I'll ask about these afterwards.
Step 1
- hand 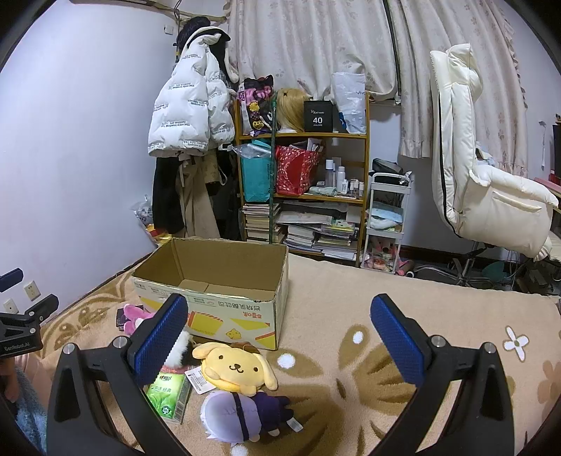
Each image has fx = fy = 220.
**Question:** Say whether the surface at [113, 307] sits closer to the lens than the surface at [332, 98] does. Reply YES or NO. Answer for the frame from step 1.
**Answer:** YES.

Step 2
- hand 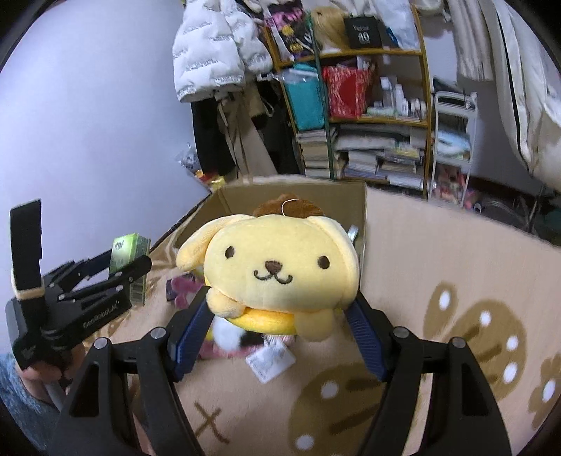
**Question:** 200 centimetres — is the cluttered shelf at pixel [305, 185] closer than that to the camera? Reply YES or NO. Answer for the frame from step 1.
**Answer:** YES.

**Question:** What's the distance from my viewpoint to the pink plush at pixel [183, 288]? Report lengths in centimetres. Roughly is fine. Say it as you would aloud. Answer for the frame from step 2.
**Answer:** Twenty-nine centimetres.

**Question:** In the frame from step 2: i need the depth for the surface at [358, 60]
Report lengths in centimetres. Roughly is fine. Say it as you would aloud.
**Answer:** Sixty-five centimetres.

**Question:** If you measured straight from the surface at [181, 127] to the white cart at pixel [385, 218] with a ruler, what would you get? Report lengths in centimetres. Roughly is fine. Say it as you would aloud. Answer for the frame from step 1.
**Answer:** One hundred five centimetres.

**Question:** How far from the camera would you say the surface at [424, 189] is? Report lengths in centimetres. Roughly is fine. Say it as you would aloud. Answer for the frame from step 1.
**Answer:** One hundred nine centimetres.

